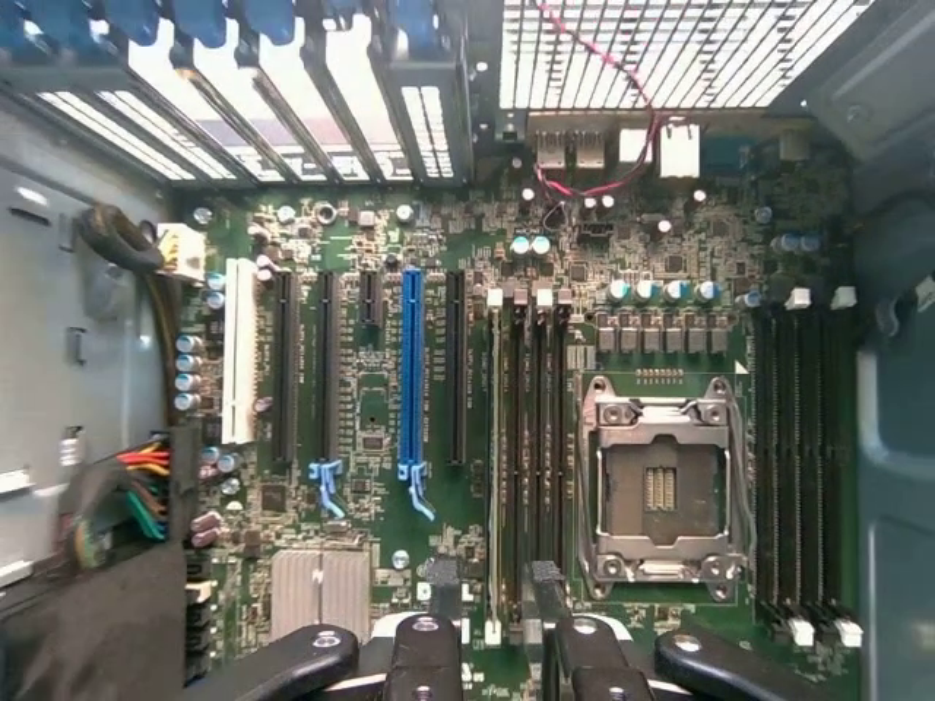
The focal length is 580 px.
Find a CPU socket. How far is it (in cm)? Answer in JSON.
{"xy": [663, 500], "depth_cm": 26.8}
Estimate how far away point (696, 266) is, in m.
0.275
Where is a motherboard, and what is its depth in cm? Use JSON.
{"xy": [494, 378], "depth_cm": 27.3}
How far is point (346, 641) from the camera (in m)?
0.096
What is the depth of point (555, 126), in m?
0.256
